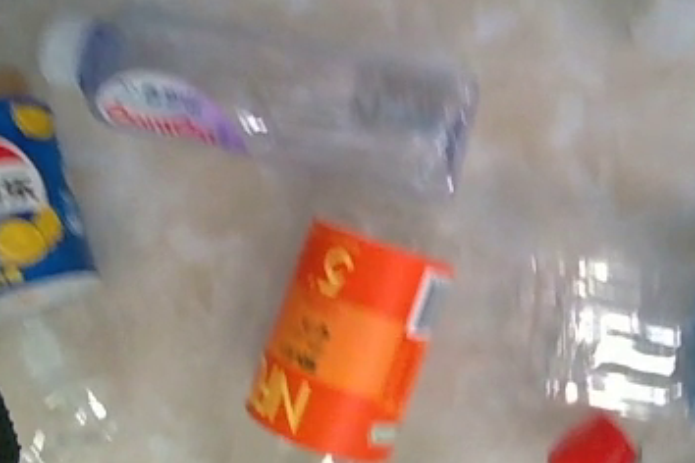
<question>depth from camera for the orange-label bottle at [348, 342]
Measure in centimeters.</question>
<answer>26.9 cm</answer>
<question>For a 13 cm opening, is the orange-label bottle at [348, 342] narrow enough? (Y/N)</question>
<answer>Y</answer>
